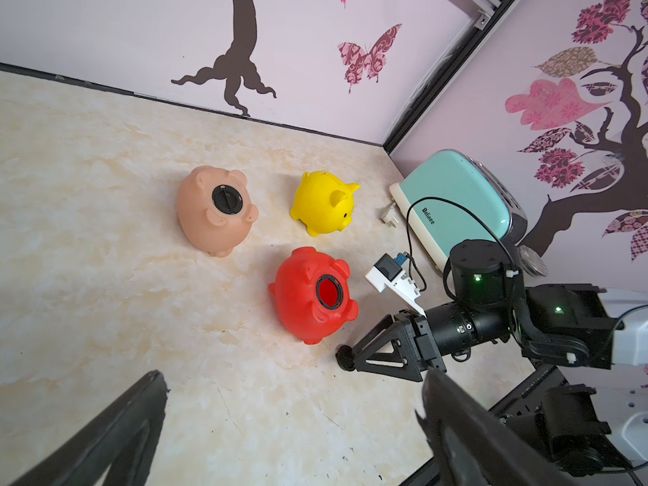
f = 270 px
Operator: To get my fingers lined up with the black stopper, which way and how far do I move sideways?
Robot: left by 3.4 inches
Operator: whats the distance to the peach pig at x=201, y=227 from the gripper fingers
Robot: approx. 11.5 inches
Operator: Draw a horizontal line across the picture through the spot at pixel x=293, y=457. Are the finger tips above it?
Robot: yes
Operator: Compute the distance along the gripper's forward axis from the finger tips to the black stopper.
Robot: approx. 11.2 inches
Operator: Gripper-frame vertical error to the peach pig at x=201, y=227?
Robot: down by 2.6 inches
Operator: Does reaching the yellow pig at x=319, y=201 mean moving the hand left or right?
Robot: right
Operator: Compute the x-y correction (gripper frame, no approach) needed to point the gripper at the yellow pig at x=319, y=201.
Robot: right by 2.0 inches; down by 3.3 inches
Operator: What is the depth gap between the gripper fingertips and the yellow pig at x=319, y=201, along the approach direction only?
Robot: approx. 15.6 inches
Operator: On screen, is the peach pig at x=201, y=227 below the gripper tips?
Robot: no
